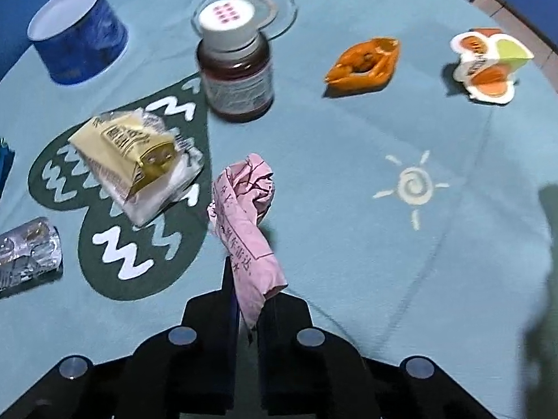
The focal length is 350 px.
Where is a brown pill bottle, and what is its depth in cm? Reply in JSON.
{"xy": [235, 67], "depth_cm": 18.1}
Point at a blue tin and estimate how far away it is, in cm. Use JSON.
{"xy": [79, 36], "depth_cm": 22.2}
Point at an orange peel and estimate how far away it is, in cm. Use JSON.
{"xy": [362, 67], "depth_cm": 22.1}
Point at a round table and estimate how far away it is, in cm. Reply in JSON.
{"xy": [447, 277], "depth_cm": 16.3}
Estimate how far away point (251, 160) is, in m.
0.128
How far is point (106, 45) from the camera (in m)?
0.245
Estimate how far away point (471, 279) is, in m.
0.160
